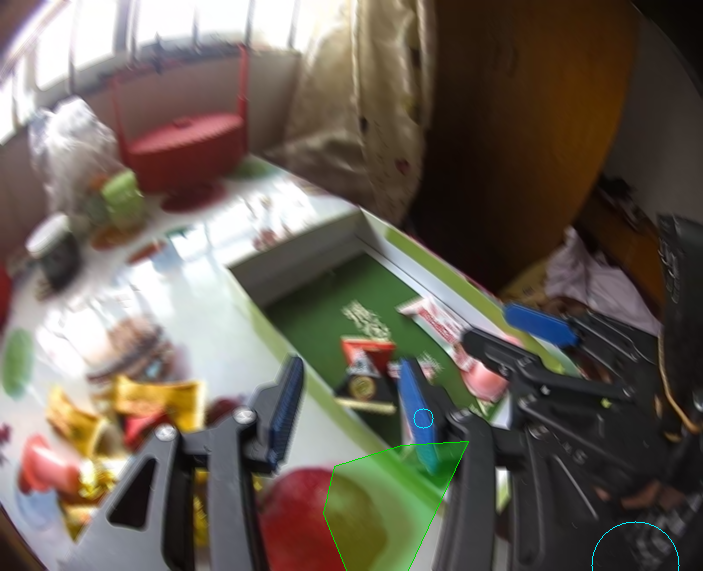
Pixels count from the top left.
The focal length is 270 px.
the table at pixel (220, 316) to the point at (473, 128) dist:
87 centimeters
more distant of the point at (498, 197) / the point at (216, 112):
the point at (498, 197)
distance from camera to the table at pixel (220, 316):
20 centimeters
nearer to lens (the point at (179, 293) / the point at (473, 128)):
the point at (179, 293)
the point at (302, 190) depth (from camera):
34 centimeters
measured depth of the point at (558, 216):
64 centimeters
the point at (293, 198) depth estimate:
32 centimeters
